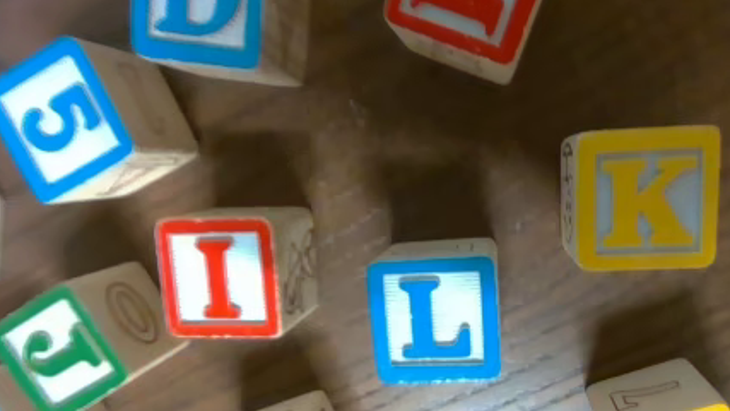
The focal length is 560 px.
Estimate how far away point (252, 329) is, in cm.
13.6
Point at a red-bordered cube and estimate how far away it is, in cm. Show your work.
Pixel: (235, 252)
Edges: (162, 279), (314, 270)
Apparent size = sqrt((314 - 162)^2 + (279 - 270)^2) = 152 px
True size: about 3.8 cm
Distance = focal length * true size / apparent size = 560 * 3.8 / 152 = 14.0 cm
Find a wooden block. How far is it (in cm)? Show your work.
Pixel: (88, 119)
Edges: (17, 162), (161, 79)
Apparent size = sqrt((161 - 17)^2 + (162 - 79)^2) = 166 px
True size: about 4.1 cm
Distance = focal length * true size / apparent size = 560 * 4.1 / 166 = 13.8 cm
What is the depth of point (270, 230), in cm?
13.0
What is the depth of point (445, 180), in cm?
15.3
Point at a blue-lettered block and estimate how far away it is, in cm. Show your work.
Pixel: (433, 281)
Edges: (371, 316), (497, 308)
Apparent size = sqrt((497 - 371)^2 + (316 - 308)^2) = 126 px
True size: about 3.0 cm
Distance = focal length * true size / apparent size = 560 * 3.0 / 126 = 13.3 cm
